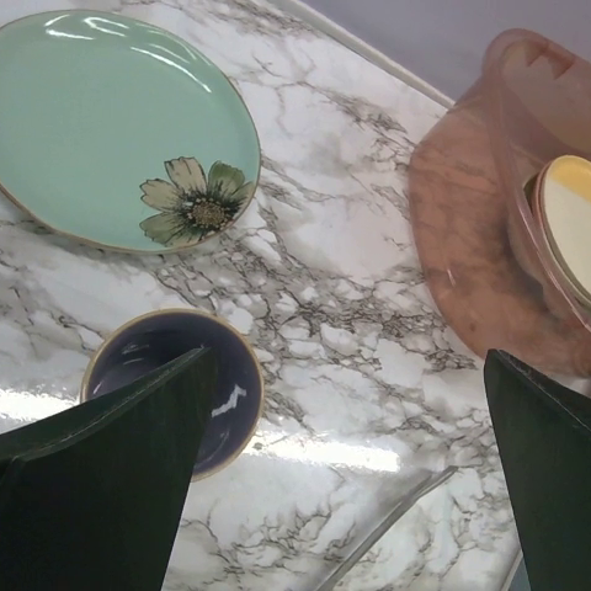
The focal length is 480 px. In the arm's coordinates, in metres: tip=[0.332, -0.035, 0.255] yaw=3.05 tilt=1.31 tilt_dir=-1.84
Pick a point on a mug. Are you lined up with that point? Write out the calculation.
Mug: at (229, 413)
Where the gripper would land, going straight down: (176, 436)
Offset right in the picture ≈ 0.008 m
Offset up in the picture ≈ 0.004 m
Picture right, in the arm's axes = (cos(yaw), sin(yaw)) = (cos(3.05), sin(3.05)) = (-0.996, 0.091)
Picture up, in the arm's axes = (-sin(yaw), cos(yaw)) = (-0.091, -0.996)
Move = offset right · picture right + offset up · picture up = 0.008 · (-0.996, 0.091) + 0.004 · (-0.091, -0.996) = (-0.008, -0.003) m
Goal = tip + move = (0.332, -0.035) + (-0.008, -0.003) = (0.324, -0.038) m
Length of the move = √((-0.008)² + (-0.003)²) = 0.009 m
Lined up (within 0.02 m)? 0.009 < 0.02, so yes
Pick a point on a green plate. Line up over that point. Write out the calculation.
Green plate: at (107, 123)
Where the gripper would land, going straight down: (176, 436)
Offset right in the picture ≈ -0.085 m
Offset up in the picture ≈ 0.221 m
Picture right, in the arm's axes = (cos(yaw), sin(yaw)) = (cos(3.05), sin(3.05)) = (-0.996, 0.091)
Picture up, in the arm's axes = (-sin(yaw), cos(yaw)) = (-0.091, -0.996)
Move = offset right · picture right + offset up · picture up = -0.085 · (-0.996, 0.091) + 0.221 · (-0.091, -0.996) = (0.065, -0.228) m
Goal = tip + move = (0.332, -0.035) + (0.065, -0.228) = (0.397, -0.263) m
Length of the move = √(0.065² + (-0.228)²) = 0.237 m
Lined up before the move (within 0.02 m)? 0.237 ≥ 0.02, so no
